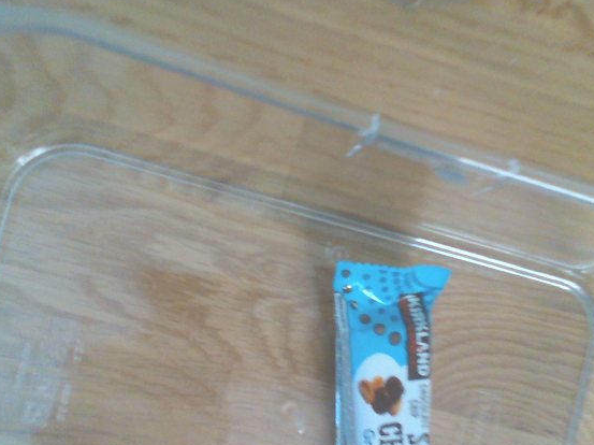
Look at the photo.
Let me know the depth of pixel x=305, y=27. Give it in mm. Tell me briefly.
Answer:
It's roughly 234 mm from the lens.
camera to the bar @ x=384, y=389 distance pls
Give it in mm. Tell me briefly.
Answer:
Around 207 mm.
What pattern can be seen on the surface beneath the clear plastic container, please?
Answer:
Wood grain
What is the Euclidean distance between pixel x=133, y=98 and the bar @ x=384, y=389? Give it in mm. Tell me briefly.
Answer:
That's roughly 126 mm.
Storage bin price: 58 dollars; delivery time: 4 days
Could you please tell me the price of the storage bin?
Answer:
The storage bin costs 58 dollars.
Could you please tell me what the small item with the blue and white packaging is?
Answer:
A Kirkland snack bar
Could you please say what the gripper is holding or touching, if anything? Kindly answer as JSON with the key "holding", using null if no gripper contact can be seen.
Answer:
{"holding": null}
